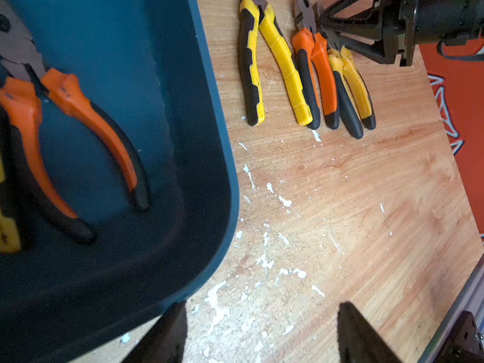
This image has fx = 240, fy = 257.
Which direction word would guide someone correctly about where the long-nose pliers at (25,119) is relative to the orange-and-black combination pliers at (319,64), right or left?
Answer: left
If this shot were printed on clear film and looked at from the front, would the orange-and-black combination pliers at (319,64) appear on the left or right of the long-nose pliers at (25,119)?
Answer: right
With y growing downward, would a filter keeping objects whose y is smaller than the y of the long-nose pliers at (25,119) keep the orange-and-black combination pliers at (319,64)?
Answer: yes
